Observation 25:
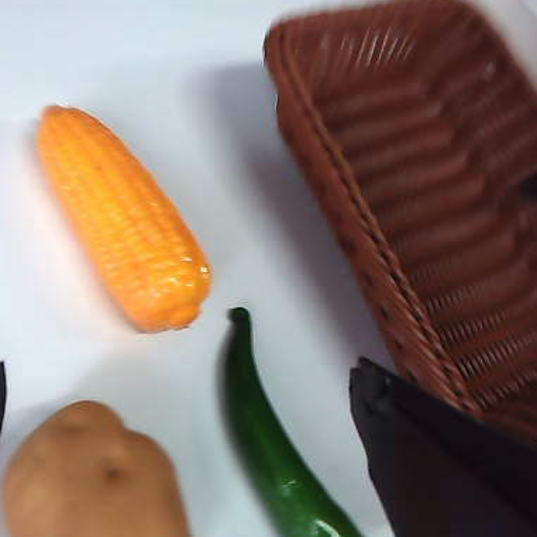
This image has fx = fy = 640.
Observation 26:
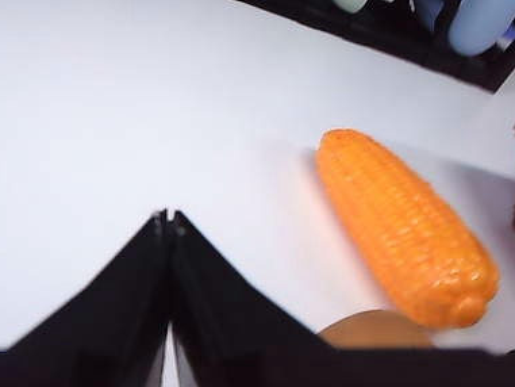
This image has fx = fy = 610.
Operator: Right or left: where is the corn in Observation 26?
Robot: Right
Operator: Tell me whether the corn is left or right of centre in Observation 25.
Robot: Left
